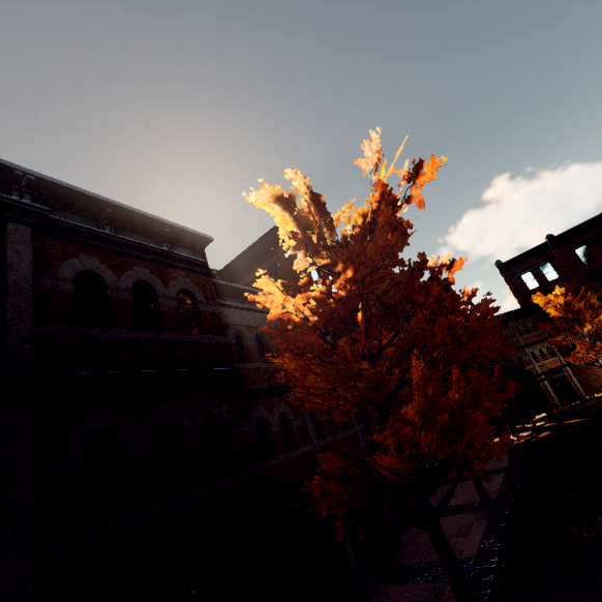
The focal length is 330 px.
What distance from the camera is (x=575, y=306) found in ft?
95.9

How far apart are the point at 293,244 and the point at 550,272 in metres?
36.0

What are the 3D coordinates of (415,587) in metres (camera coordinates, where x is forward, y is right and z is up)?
(8.72, 3.08, -7.70)

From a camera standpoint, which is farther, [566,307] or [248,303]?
[566,307]

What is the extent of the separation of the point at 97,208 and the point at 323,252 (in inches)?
200

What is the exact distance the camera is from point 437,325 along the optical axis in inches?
272

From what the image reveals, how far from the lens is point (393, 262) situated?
300 inches

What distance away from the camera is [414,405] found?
626cm

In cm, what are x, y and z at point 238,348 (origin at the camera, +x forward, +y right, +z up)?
(1052, -200, -151)

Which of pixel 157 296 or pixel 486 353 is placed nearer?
pixel 157 296

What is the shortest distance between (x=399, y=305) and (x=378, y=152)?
3421mm

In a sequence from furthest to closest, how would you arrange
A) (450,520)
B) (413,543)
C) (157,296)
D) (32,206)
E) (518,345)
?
(518,345) > (450,520) > (413,543) > (157,296) > (32,206)

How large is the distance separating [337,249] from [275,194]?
2235mm

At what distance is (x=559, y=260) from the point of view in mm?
33791

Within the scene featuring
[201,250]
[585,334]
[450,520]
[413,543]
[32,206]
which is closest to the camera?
[32,206]

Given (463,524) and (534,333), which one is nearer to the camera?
(463,524)

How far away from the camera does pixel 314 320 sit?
7.08 meters

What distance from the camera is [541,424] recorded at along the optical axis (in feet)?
83.4

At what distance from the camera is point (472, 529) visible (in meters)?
11.1

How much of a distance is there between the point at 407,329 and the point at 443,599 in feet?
21.9

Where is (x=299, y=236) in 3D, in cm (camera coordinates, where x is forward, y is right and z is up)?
(853, -4, 165)

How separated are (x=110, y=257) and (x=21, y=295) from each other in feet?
6.03

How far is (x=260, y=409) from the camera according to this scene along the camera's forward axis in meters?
9.67
